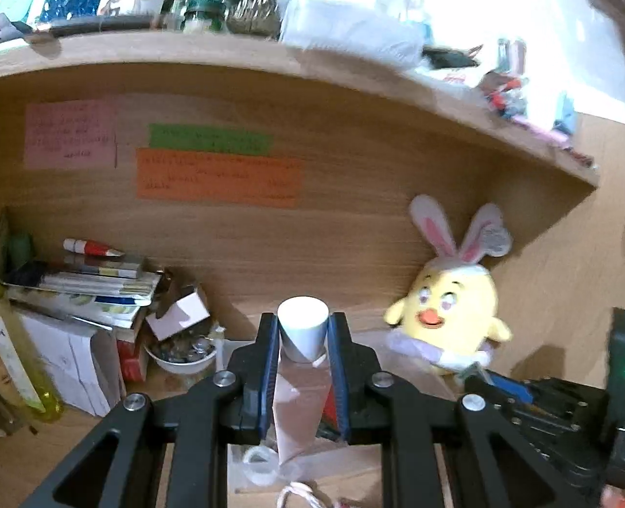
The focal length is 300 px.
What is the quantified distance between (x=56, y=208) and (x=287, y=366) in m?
0.370

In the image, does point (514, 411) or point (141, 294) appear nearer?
point (514, 411)

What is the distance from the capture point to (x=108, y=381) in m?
0.242

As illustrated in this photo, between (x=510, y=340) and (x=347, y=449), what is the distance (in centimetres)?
32.9

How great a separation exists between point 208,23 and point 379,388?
8.52 inches

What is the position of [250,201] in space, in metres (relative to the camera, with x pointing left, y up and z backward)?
(0.077, 0.065, -0.363)

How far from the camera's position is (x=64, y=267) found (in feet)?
0.896

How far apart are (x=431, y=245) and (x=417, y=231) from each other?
43mm

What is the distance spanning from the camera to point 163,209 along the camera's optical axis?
0.333 meters

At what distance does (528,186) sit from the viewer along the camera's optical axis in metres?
0.364

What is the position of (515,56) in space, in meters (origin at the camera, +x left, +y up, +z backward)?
(-0.310, 0.295, -0.299)

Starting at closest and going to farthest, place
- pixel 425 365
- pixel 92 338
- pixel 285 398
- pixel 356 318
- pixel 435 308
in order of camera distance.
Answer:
1. pixel 285 398
2. pixel 92 338
3. pixel 425 365
4. pixel 435 308
5. pixel 356 318

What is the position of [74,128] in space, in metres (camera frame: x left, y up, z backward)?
(0.284, 0.149, -0.250)

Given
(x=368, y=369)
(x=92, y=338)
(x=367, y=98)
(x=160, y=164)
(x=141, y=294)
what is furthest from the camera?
(x=160, y=164)

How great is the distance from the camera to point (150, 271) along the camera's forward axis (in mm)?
356

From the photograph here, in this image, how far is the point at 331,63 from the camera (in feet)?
0.395

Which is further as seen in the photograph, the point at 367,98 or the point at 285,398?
the point at 367,98

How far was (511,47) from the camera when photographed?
0.299 metres

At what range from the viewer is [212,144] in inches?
12.54

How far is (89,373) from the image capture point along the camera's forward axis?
0.696 ft

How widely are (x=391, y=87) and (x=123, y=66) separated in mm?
135

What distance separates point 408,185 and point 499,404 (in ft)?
1.066

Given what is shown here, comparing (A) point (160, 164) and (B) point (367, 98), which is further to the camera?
(A) point (160, 164)
